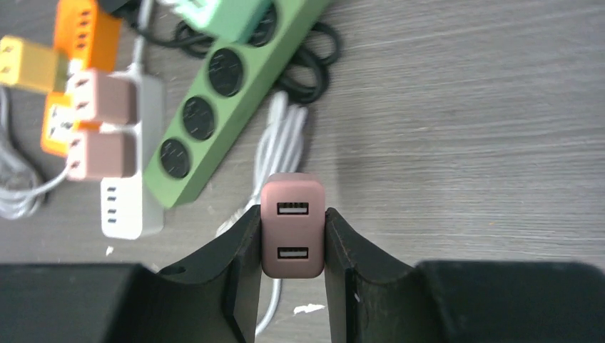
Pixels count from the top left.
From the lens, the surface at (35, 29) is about 35.9 cm away.
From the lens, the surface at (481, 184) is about 23.1 cm away.
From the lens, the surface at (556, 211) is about 21.7 cm away.
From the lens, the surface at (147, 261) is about 32.8 cm away.
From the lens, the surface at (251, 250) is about 10.9 cm away.
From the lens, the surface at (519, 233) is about 22.5 cm away.
